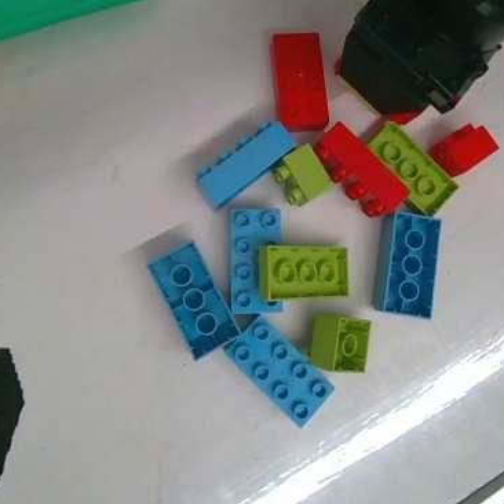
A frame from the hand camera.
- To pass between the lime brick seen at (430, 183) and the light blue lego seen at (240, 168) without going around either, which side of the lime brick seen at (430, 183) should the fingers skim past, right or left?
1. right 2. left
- 2
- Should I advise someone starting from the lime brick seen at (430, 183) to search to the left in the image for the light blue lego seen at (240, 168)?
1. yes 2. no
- 1
